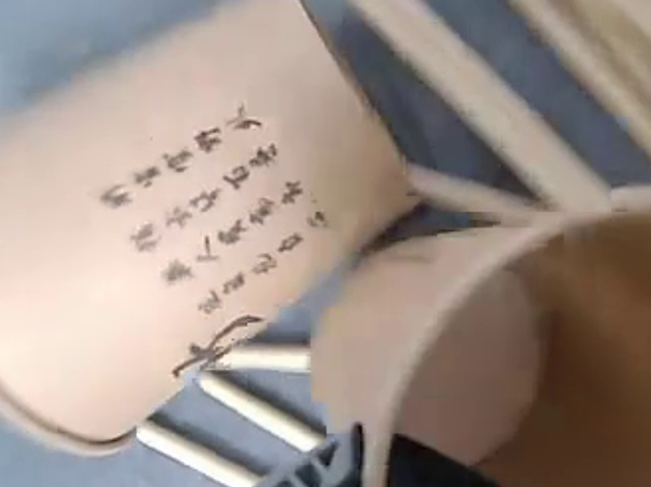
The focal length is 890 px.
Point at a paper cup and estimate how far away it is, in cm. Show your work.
Position in the image: (127, 228)
Endpoints: (59, 90), (228, 347)
Size in the image = √((228 − 59)² + (347 − 90)²) = 308 px
Physical size ≈ 5.7 cm
Depth = focal length × physical size / size in the image = 890 × 5.7 / 308 = 16.5 cm
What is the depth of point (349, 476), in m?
0.12
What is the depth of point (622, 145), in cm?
21.0
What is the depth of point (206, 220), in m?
0.16
